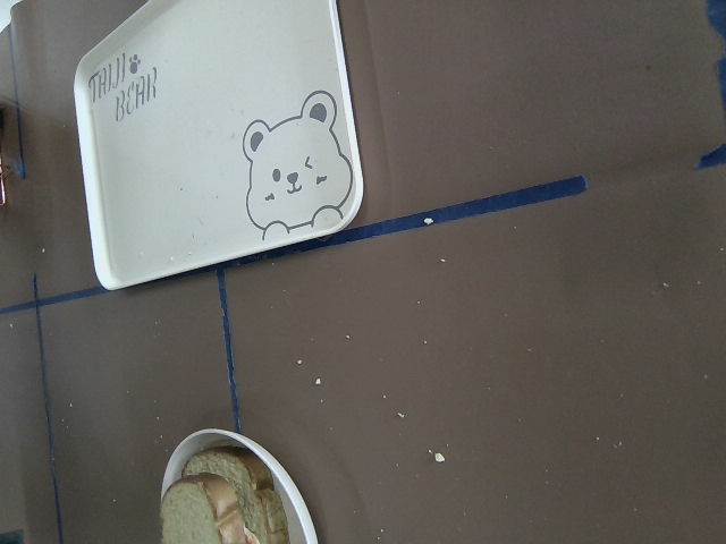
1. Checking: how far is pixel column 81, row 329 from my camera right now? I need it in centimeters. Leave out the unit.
64.6
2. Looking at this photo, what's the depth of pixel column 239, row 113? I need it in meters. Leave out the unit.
0.454
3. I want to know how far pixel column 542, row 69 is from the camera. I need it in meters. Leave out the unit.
0.301
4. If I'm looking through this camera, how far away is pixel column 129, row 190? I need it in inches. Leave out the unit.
22.2
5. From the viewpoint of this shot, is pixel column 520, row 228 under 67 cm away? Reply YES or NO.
YES
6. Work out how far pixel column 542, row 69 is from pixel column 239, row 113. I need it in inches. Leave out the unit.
10.3
